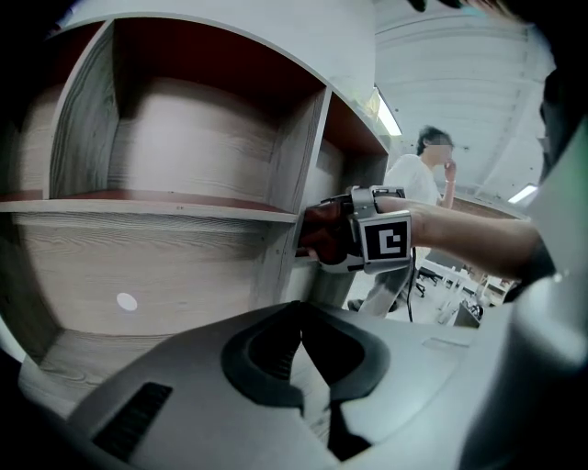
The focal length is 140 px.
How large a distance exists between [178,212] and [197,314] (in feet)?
0.969

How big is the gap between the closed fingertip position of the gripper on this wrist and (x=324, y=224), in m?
0.098

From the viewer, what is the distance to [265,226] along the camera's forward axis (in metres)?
0.277

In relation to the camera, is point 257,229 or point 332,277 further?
point 332,277

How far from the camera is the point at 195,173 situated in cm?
19.9

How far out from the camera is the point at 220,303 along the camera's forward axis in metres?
0.295

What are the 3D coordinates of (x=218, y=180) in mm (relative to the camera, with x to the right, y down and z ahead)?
(-146, -100, 227)

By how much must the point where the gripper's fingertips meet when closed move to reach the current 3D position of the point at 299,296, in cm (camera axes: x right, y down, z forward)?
(-0.1, 17.8, 37.1)

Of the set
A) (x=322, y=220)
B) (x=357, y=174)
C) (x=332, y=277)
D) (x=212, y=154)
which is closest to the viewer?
(x=322, y=220)

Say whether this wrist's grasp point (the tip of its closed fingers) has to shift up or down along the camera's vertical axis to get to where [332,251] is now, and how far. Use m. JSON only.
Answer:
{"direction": "up", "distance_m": 0.031}

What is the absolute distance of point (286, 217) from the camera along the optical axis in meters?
0.181

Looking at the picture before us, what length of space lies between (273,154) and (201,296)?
35.1cm

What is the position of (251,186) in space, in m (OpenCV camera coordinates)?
(-0.094, -0.097, 0.268)

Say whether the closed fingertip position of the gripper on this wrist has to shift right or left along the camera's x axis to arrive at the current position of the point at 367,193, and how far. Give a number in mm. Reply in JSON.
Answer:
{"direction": "right", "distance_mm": 87}

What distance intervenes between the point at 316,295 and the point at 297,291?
93mm

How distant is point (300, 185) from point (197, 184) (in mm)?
184

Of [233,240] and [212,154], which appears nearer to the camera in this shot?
[212,154]

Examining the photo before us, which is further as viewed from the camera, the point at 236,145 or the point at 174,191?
the point at 236,145

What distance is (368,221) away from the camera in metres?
0.128

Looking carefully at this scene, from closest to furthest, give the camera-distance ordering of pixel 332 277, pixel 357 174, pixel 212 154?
pixel 212 154, pixel 357 174, pixel 332 277

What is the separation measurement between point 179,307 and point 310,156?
0.394 metres

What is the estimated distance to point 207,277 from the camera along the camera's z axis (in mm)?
260

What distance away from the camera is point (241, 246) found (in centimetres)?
28.8

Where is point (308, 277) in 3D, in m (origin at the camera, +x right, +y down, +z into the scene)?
(0.039, 0.155, 0.476)

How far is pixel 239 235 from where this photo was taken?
27.8 centimetres

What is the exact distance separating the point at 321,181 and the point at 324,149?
0.091 meters

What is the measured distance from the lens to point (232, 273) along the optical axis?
294 millimetres
